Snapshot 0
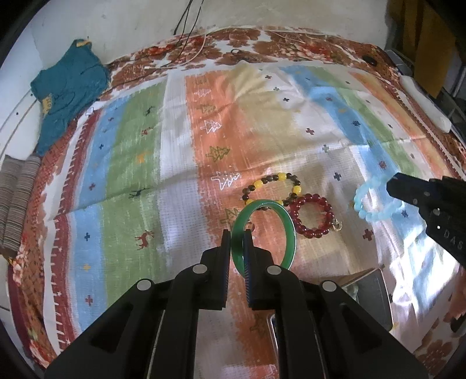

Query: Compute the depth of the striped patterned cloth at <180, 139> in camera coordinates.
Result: About 32.1 centimeters from the camera.
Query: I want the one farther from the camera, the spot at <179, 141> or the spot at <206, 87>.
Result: I think the spot at <206, 87>.
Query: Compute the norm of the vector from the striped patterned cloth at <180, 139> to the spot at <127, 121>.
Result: Around 18.9 centimeters, point to point.
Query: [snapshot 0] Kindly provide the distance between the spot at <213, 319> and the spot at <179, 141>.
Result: Approximately 29.9 centimeters.
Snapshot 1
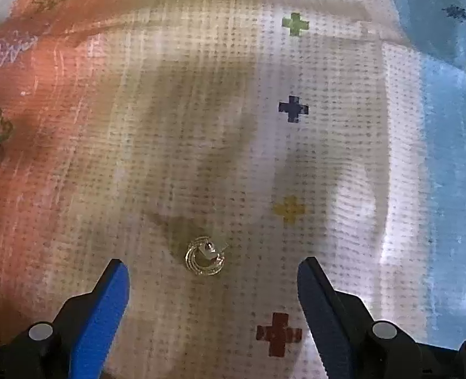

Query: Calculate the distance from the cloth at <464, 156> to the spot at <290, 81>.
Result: My estimate is 11.8 centimeters.
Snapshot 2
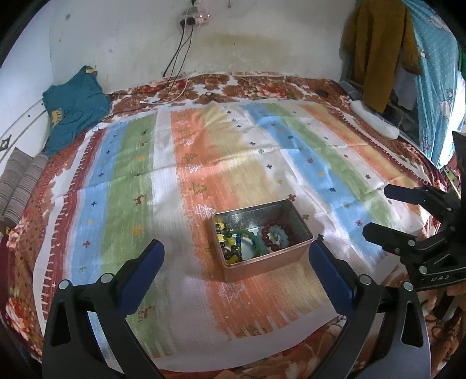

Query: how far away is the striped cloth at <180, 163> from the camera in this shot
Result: About 45.2 centimeters from the camera.
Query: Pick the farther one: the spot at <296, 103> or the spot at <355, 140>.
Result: The spot at <296, 103> is the farther one.
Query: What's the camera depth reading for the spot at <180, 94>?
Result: Looks like 78.2 centimeters.
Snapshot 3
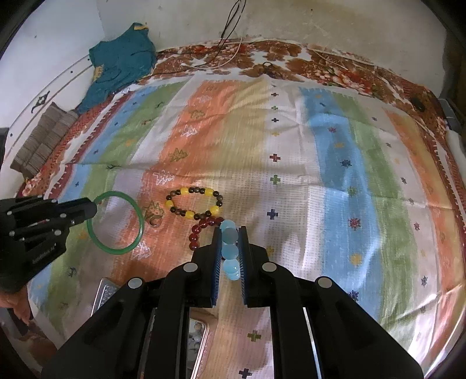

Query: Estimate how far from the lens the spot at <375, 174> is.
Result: I'd estimate 28.0 centimeters.
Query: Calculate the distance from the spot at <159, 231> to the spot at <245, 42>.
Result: Looks like 87.0 centimeters.
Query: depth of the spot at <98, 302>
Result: About 13.8 centimeters from the camera.
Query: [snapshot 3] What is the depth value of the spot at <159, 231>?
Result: 25.7 centimeters or so.
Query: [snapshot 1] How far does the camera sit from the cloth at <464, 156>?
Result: Around 16.9 centimeters.
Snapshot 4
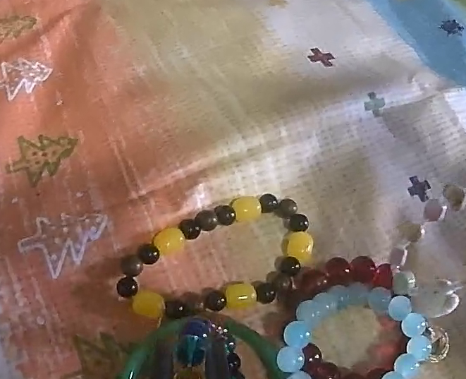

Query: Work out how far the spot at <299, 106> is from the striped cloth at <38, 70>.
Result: It's about 16.8 centimeters.
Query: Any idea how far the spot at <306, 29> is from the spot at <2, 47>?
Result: 21.7 centimeters
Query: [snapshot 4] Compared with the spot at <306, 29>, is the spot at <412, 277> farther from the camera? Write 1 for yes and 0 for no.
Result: 0
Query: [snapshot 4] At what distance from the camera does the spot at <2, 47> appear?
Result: Looks like 26.9 centimeters.
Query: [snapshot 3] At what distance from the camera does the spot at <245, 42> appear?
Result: That's 63.1 centimeters.
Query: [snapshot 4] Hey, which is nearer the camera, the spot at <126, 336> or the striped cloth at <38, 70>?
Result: Closer: the spot at <126, 336>
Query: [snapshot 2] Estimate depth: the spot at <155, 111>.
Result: Looks like 66.0 centimeters.
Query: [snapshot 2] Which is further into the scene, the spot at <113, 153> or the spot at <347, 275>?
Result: The spot at <113, 153> is further away.
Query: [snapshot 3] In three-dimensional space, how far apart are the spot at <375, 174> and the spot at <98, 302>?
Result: approx 50.4 centimeters
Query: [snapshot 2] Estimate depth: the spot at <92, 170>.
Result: 41.1 centimeters, roughly.
